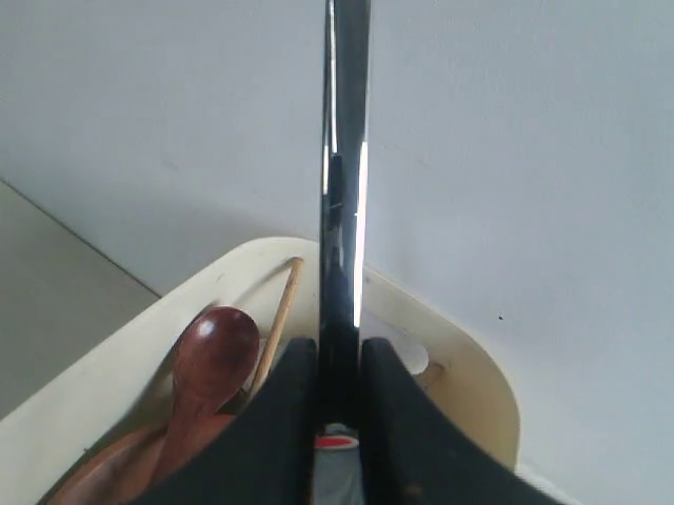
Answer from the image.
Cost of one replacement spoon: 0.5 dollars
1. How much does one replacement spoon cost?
One replacement spoon costs 0.5 dollars.
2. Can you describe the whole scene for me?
A cream-coloured, rounded container holds a dark reddish-brown wooden spoon, a thin wooden stick and a few other items. A long, shiny metal piece stands upright in the middle of the view, with blurry dark gripper fingers in front at the bottom. The background is a plain pale grey surface.
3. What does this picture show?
It shows a gripper's dark fingers and a shiny upright metal strip in front of a cream container with wooden utensils in it.
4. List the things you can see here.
Cream container, wooden spoon, thin wooden stick, shiny metal strip, dark gripper fingers
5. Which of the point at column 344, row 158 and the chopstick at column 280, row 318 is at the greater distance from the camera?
the chopstick
